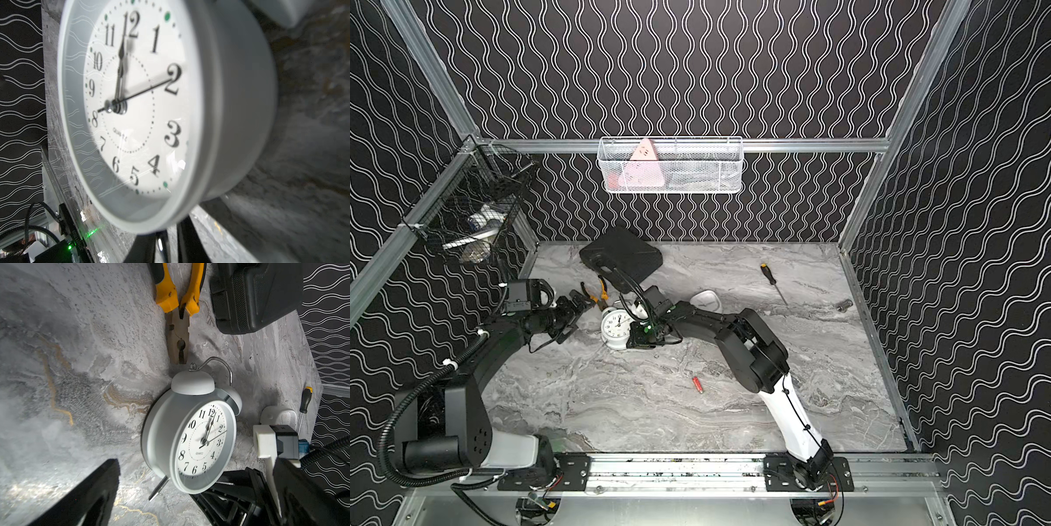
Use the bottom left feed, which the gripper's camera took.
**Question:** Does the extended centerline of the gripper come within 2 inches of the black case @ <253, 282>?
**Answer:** no

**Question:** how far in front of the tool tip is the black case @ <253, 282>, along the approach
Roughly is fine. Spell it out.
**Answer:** six inches

